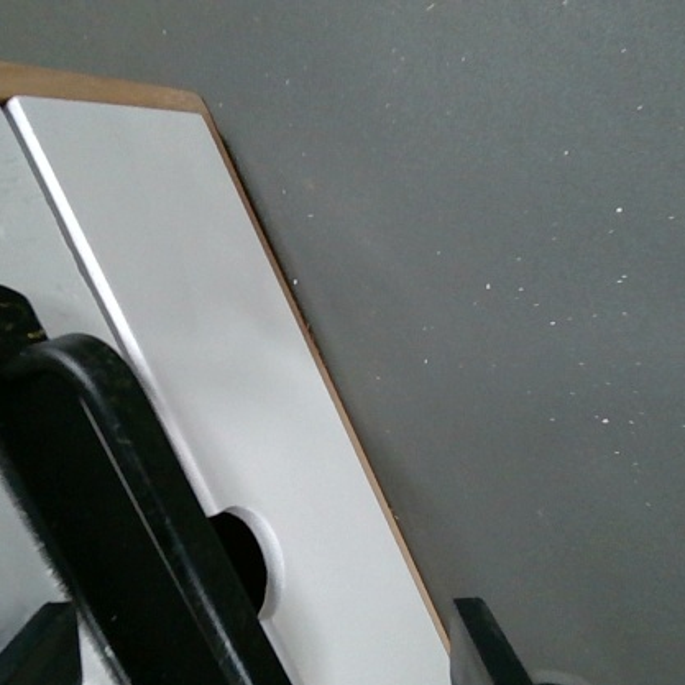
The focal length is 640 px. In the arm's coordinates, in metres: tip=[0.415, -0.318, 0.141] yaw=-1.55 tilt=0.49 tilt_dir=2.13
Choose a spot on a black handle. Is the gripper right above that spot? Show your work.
Black handle: at (130, 544)
Spot straight below the gripper: (267, 642)
Gap right in the picture ≈ -0.031 m
Gap up in the picture ≈ 0.028 m
Picture right, in the arm's axes = (cos(yaw), sin(yaw)) = (cos(-1.55), sin(-1.55)) = (0.021, -1.000)
Picture up, in the arm's axes = (-sin(yaw), cos(yaw)) = (1.000, 0.021)
Move = gap right × picture right + gap up × picture up = -0.031 × (0.021, -1.000) + 0.028 × (1.000, 0.021) = (0.027, 0.032) m
Target = tip + move = (0.415, -0.318) + (0.027, 0.032) = (0.442, -0.286) m
Distance to move = √(0.027² + 0.032²) = 0.042 m
Lined up (within 0.02 m)? 0.042 ≥ 0.02, so no
